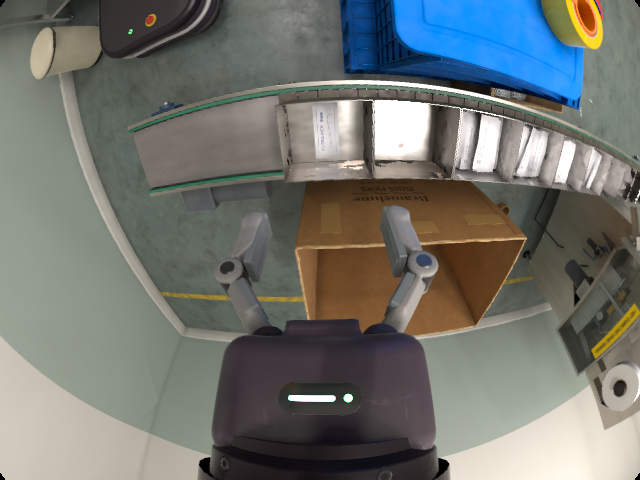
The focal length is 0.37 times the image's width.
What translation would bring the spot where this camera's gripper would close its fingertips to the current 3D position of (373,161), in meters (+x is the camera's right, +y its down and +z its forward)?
(0.087, -0.124, 0.258)

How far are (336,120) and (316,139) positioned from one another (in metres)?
0.056

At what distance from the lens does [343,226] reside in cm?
56.2

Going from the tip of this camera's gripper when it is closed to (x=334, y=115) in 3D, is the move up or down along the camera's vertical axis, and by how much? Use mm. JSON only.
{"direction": "up", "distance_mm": 231}

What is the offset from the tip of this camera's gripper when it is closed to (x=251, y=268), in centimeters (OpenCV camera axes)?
(-3.2, 2.0, -2.1)

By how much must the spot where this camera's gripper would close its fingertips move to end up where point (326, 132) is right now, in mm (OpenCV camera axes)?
(10, -203, 314)

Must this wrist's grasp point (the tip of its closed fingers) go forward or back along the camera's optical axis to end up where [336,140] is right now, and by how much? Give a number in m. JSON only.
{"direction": "forward", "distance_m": 0.323}

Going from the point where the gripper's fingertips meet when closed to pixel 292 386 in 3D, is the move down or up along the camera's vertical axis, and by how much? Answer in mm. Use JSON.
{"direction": "down", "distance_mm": 42}

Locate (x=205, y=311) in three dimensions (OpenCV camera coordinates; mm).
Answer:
(-940, 587, 1744)

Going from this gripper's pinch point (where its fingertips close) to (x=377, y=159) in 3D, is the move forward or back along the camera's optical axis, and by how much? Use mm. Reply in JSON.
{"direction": "forward", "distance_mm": 347}

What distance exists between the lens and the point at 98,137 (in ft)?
2.824

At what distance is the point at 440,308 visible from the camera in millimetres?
812

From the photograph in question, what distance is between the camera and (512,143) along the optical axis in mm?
342

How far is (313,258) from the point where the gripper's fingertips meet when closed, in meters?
0.797

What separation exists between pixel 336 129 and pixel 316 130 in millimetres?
39

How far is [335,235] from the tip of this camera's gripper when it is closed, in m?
0.417

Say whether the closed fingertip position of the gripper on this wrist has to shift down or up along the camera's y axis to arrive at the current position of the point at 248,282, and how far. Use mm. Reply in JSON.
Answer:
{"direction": "down", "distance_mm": 26}

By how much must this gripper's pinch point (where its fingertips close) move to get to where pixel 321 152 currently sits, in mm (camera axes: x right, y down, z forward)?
(1, -169, 339)

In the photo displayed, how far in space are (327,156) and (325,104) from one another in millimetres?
107

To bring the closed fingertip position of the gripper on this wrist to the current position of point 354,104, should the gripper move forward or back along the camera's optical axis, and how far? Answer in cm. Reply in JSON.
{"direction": "forward", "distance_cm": 28.0}
